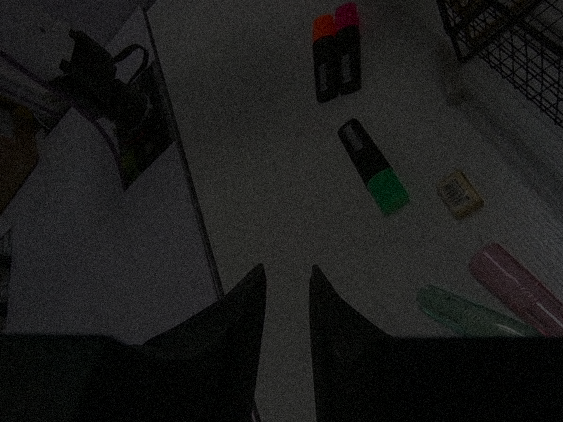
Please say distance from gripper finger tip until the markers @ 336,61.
0.32 m

